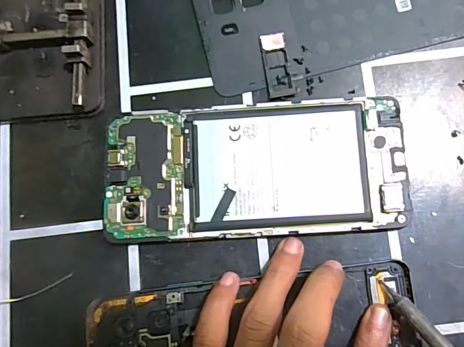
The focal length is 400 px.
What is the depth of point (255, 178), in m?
0.215
